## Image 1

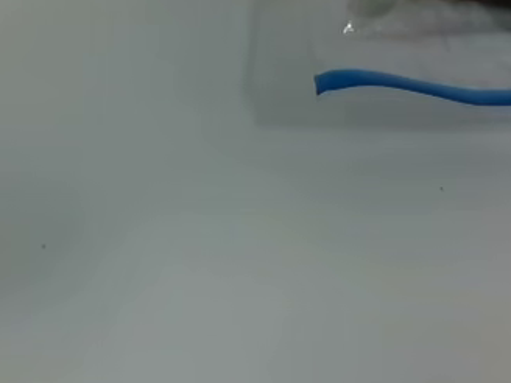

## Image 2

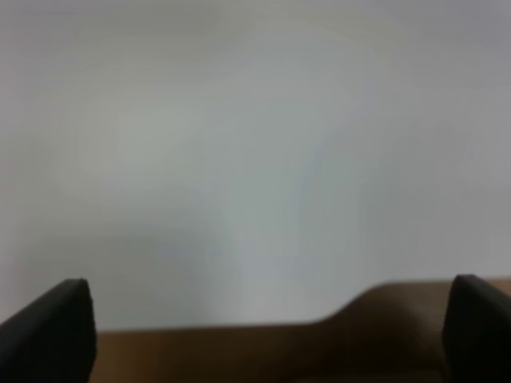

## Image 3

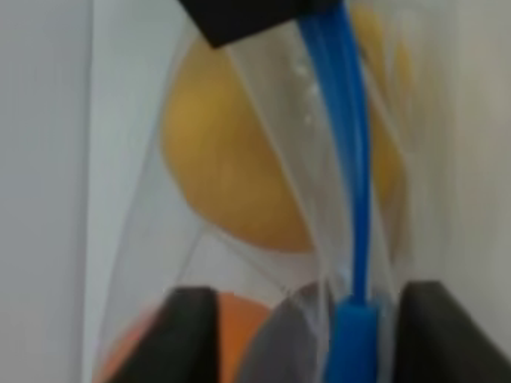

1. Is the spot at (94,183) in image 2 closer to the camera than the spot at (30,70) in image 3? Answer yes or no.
yes
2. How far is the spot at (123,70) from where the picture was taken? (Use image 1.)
413 mm
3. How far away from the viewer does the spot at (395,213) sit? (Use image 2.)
342 mm
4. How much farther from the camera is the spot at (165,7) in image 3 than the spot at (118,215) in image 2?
98 mm
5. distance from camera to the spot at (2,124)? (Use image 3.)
478 mm
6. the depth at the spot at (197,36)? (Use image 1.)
425 mm
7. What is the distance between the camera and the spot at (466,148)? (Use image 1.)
421 mm
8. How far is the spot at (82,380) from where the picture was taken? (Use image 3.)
482 mm
